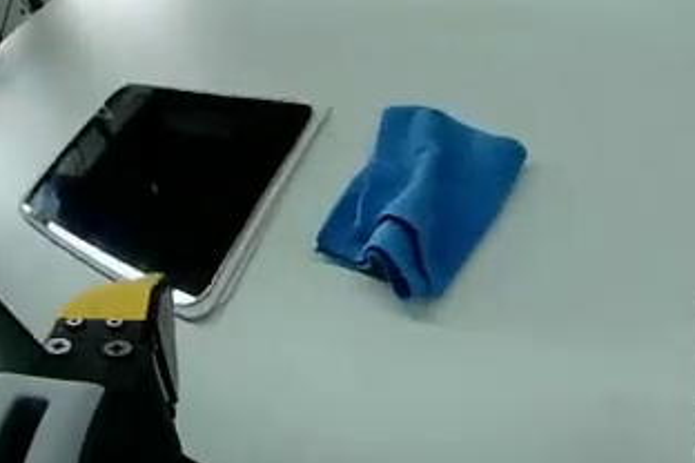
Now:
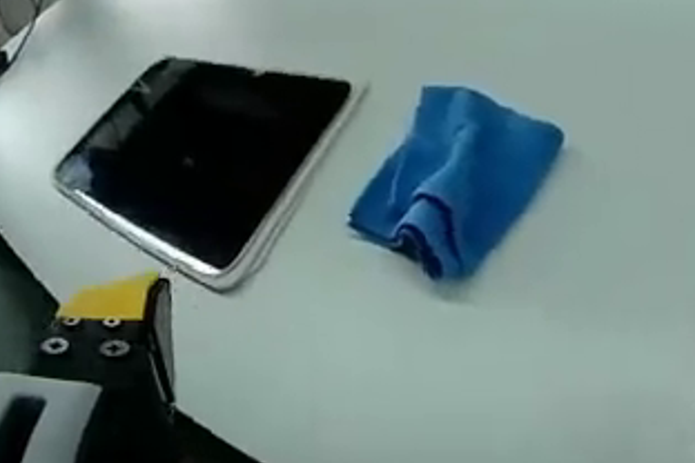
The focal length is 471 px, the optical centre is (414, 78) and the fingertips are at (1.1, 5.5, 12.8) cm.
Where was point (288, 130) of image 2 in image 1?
[252, 154]
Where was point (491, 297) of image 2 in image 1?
[462, 316]
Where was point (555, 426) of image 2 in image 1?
[538, 439]
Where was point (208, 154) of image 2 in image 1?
[173, 181]
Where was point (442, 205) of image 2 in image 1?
[408, 226]
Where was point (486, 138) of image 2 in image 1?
[449, 159]
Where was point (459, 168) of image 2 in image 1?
[423, 189]
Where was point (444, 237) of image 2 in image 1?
[412, 257]
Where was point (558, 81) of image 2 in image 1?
[518, 94]
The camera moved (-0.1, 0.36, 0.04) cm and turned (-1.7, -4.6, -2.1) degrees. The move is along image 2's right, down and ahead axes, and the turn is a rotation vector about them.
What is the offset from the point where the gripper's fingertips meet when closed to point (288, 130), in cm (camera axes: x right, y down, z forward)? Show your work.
Match in image 1: (252, 154)
Lens distortion: small
With the camera's turn undone = (252, 154) rotated by (1.7, 4.6, 2.1) degrees = (291, 133)
Parallax in x = 291 − 288 = 3 px, too small to triangulate
Depth by eye ≈ 28.4 cm
Right of the camera ≈ -7.8 cm
Down from the camera ≈ 3.2 cm
From the fingertips = (right, down, depth) − fingertips = (-7.8, 3.2, 28.4) − (1.1, 5.5, 12.8) = (-8.9, -2.3, 15.6) cm
Between the fingers? no
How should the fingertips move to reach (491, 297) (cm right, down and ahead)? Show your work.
Match in image 1: (462, 316)
Lens distortion: too large to triangulate
Depth by eye ≈ 18.4 cm
Right of the camera ≈ 3.3 cm
Down from the camera ≈ 9.4 cm
From the fingertips = (right, down, depth) − fingertips = (3.3, 9.4, 18.4) − (1.1, 5.5, 12.8) = (2.2, 3.9, 5.6) cm
Between the fingers? no
